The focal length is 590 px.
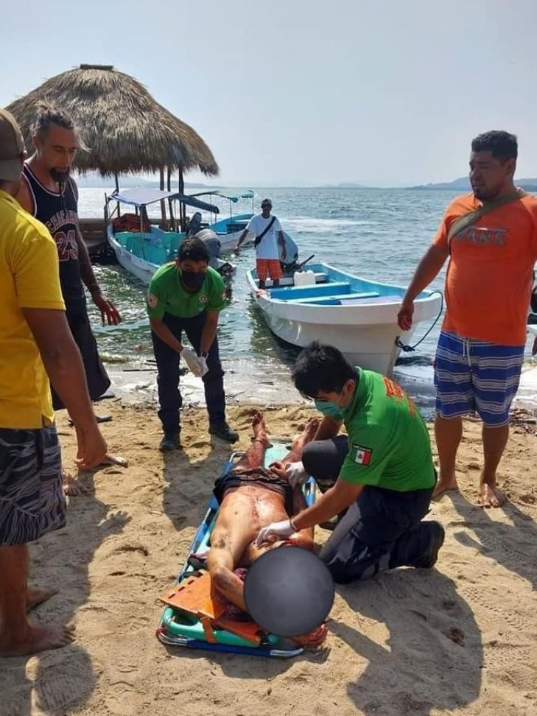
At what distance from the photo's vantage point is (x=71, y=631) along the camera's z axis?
266 centimetres

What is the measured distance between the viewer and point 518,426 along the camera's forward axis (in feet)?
18.2

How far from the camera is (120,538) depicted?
350cm

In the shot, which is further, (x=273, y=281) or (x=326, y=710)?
(x=273, y=281)

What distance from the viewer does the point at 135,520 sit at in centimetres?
372

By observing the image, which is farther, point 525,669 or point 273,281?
point 273,281

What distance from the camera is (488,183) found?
345 cm

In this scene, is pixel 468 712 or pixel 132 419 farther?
pixel 132 419

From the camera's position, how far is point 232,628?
8.43 ft

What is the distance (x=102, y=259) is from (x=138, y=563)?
653 inches

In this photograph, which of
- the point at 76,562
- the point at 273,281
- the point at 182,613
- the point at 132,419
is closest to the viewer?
the point at 182,613

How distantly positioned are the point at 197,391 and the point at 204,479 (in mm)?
2455

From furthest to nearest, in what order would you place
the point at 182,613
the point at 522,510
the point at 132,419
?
the point at 132,419 → the point at 522,510 → the point at 182,613

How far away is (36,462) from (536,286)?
14.4ft

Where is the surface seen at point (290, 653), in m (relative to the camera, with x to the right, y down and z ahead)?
(0.10, 1.27, 2.53)

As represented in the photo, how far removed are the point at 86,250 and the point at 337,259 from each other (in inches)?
758

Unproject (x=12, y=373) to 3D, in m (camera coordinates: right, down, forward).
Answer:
(-0.90, 0.06, 2.06)

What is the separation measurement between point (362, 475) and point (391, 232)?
35.2 m

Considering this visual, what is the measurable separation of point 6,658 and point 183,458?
2.30 metres

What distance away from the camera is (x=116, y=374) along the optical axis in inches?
293

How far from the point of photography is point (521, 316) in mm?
3616

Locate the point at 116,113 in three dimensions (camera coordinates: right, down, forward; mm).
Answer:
(-4132, -6638, 16016)

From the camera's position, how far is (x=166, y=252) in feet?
49.9
